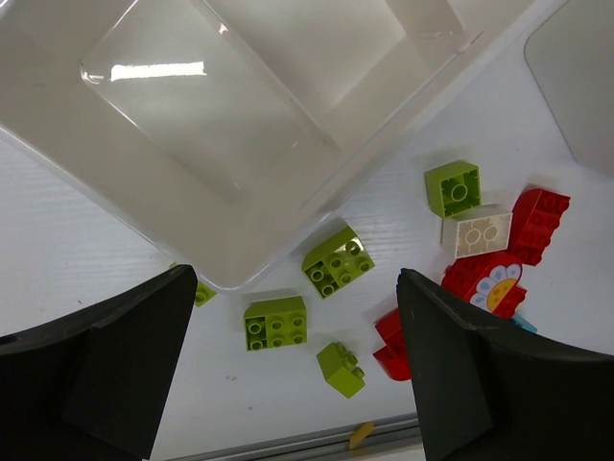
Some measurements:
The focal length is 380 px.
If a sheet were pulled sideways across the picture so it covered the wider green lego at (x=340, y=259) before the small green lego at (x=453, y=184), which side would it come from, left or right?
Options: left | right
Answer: left
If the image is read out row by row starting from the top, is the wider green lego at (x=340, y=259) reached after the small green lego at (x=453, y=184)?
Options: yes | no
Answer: yes
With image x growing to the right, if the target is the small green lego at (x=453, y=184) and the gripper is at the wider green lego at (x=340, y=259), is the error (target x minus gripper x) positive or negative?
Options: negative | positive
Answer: positive
